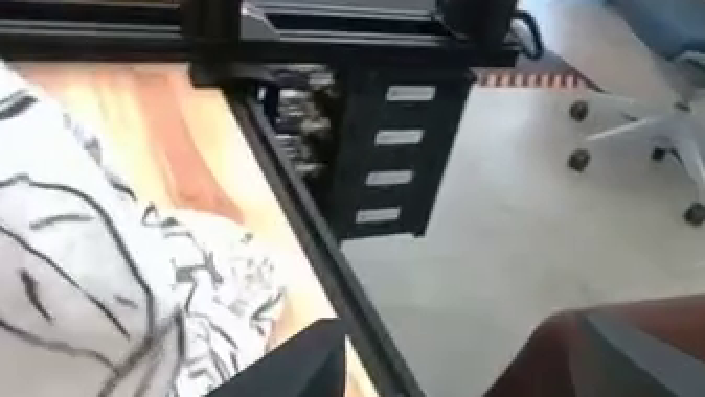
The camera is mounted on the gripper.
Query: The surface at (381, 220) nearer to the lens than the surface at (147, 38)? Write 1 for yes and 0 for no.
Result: 0
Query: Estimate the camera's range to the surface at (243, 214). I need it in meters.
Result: 0.38 m
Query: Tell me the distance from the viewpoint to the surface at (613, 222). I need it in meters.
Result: 1.83 m
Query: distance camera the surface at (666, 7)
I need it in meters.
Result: 1.94 m
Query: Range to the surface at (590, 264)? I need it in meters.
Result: 1.65 m
